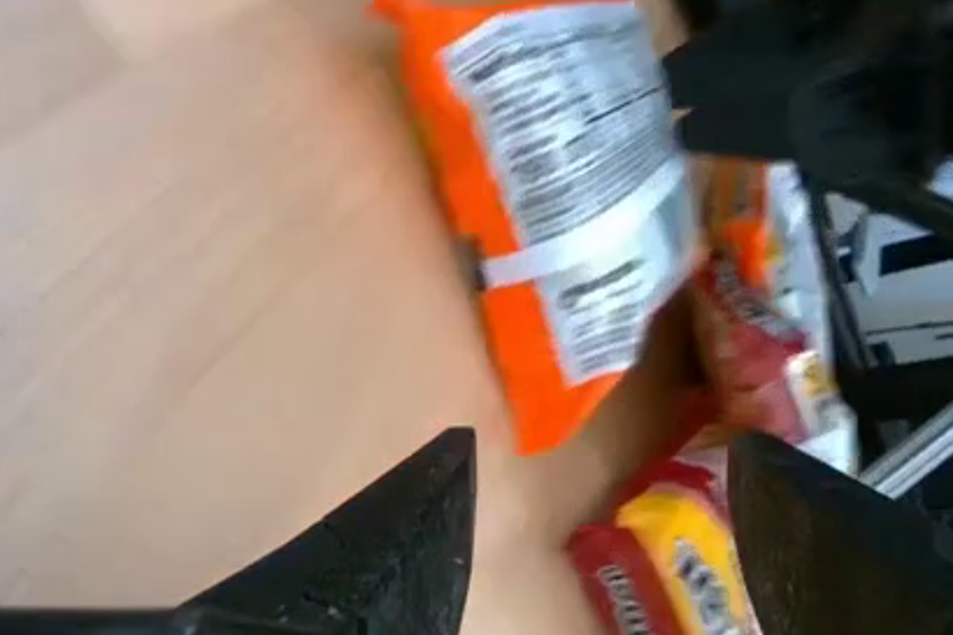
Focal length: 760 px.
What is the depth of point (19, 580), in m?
0.104
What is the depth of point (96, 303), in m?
0.121
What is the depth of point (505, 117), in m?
0.183
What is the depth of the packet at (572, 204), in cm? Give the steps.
True span ≈ 10.1 cm
Edge pixels: (507, 3), (626, 368)
Span in the image = sqrt((626 - 507)^2 + (368 - 3)^2) = 384 px
Depth = focal length * true span / span in the image = 760 * 10.1 / 384 = 20.0 cm
